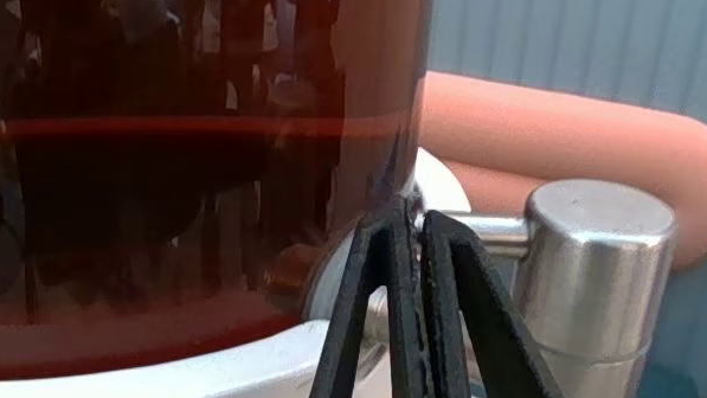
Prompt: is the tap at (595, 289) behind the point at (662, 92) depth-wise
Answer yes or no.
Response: no

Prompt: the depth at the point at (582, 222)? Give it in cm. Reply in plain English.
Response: The distance between the lens and the point at (582, 222) is 12.5 centimetres.

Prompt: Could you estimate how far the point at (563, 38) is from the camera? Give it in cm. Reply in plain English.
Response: Along the camera's viewing axis, the point at (563, 38) is 106.8 centimetres out.

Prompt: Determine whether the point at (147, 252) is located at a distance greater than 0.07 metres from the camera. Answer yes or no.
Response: yes

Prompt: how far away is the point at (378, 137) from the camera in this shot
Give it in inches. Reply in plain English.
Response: From the viewpoint of this photo, the point at (378, 137) is 6.1 inches away.

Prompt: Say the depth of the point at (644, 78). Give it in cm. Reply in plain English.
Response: The point at (644, 78) has a depth from the camera of 104.4 centimetres.

